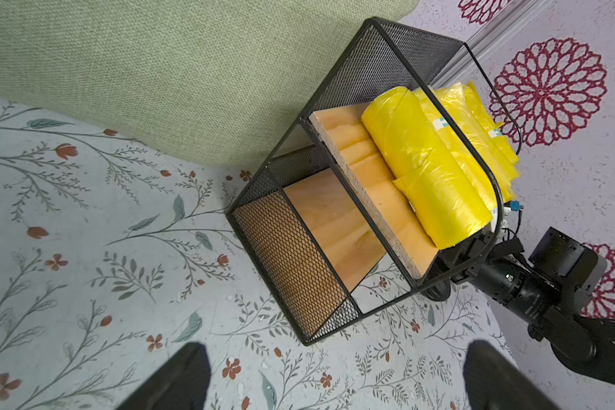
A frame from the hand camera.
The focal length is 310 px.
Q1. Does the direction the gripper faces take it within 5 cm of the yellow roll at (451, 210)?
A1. no

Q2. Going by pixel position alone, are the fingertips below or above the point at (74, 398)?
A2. above

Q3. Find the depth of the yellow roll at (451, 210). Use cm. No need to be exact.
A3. 25 cm

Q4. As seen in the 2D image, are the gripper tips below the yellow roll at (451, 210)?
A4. yes

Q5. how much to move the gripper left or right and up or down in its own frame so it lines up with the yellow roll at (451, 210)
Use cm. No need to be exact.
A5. right: 8 cm, down: 4 cm

